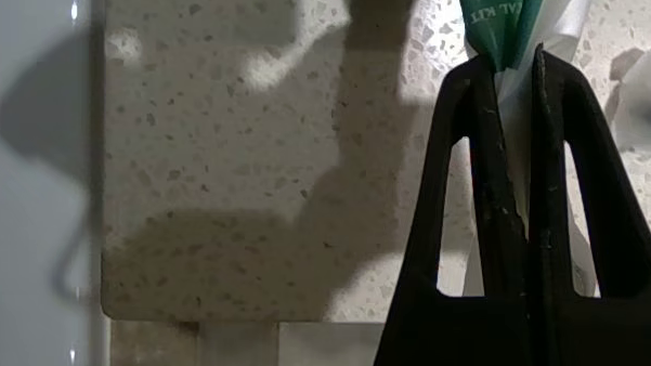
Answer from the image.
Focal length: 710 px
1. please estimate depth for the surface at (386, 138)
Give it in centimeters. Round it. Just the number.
25
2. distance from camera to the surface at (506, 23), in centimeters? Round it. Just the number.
14
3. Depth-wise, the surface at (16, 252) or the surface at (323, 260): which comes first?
surface at (323, 260)
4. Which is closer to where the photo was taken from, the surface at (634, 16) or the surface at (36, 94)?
surface at (634, 16)
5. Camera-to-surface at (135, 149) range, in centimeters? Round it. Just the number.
25
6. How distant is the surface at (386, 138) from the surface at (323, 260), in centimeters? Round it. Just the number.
5
